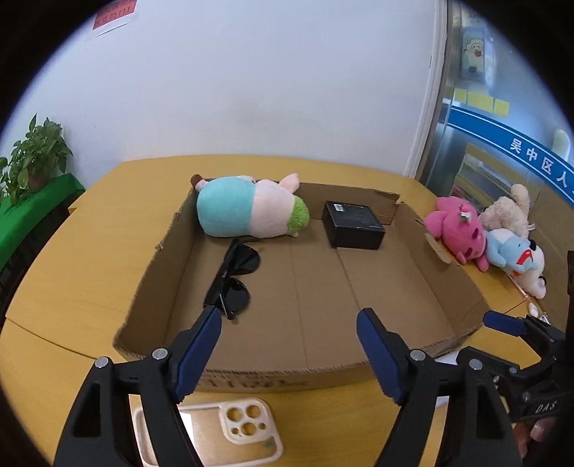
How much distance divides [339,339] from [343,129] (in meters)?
0.80

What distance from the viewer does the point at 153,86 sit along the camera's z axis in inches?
20.93

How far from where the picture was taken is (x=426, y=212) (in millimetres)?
630

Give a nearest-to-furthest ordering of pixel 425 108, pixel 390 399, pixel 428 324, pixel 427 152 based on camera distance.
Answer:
pixel 390 399 → pixel 428 324 → pixel 425 108 → pixel 427 152

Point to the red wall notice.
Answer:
[114,14]

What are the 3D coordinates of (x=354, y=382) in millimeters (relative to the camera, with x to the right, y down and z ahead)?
(76, 152, 210)

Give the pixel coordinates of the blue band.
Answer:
[502,132]

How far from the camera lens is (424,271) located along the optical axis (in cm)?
36.7

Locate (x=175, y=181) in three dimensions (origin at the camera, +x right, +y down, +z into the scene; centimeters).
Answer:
(-32.0, -19.1, 54.8)

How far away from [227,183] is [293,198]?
10.9cm

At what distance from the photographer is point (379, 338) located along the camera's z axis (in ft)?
0.27

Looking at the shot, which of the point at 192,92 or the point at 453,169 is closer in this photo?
the point at 192,92

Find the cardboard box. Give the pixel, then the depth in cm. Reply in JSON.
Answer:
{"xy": [250, 374], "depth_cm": 14.2}

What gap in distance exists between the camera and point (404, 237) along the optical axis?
0.44 metres

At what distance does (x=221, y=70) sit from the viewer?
56.3cm

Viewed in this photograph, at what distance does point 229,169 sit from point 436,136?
0.94 meters

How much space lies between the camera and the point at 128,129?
0.61 m

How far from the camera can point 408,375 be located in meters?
0.06

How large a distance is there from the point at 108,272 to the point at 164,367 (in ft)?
1.08

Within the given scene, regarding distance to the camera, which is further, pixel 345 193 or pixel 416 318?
pixel 345 193
